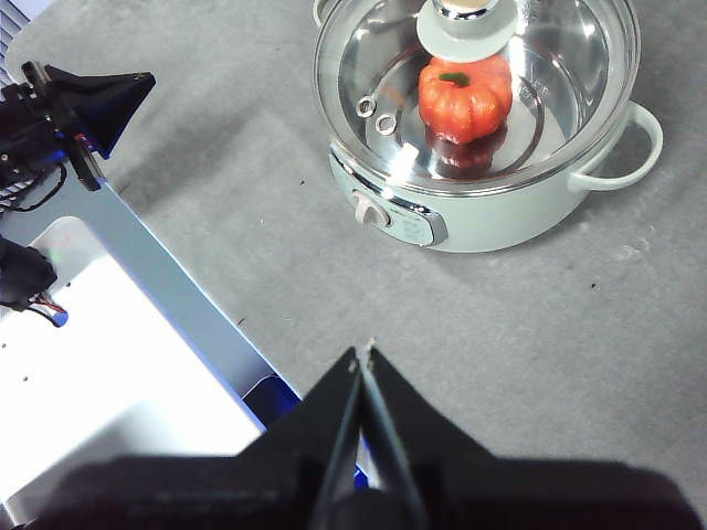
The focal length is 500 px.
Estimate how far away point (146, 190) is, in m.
0.561
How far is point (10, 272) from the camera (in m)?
0.513
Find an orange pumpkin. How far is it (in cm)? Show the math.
Location: (464, 98)
Endpoints: (420, 102), (512, 98)
Apparent size = √((512 - 420)² + (102 - 98)²) = 92 px
Actual size ≈ 7.4 cm
Depth = focal length × actual size / apparent size = 500 × 7.4 / 92 = 40.2 cm
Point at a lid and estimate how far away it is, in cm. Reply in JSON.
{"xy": [552, 66], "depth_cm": 44.5}
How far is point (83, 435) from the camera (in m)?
0.484
